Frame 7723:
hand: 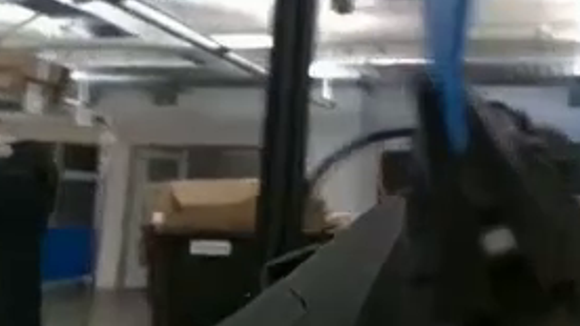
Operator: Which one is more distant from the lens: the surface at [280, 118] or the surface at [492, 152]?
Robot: the surface at [280, 118]
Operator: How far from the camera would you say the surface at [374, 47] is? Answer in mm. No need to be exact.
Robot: 4846 millimeters
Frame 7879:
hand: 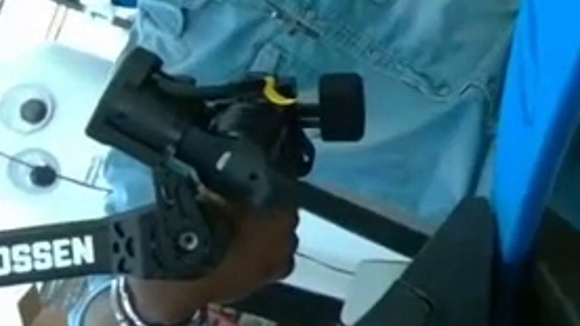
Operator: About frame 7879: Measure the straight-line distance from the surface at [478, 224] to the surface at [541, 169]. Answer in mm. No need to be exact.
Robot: 18 millimeters
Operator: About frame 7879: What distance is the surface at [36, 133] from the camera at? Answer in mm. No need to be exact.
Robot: 2439 millimeters
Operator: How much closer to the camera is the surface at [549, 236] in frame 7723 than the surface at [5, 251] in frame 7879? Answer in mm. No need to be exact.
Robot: 327 millimeters
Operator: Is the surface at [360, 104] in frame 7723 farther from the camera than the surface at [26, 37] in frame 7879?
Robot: yes
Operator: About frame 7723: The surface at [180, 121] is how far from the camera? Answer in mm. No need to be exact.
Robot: 5276 millimeters
